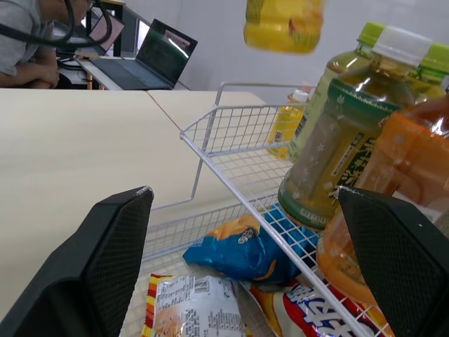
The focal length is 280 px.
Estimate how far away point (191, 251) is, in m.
0.322
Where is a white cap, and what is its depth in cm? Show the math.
Position in the image: (400, 45)
Endpoints: (379, 37), (426, 54)
Size in the image = √((426 − 379)² + (54 − 37)²) = 50 px
True size ≈ 2.8 cm
Depth = focal length × true size / size in the image = 280 × 2.8 / 50 = 15.7 cm
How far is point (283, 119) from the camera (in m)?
0.556
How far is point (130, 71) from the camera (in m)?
1.167
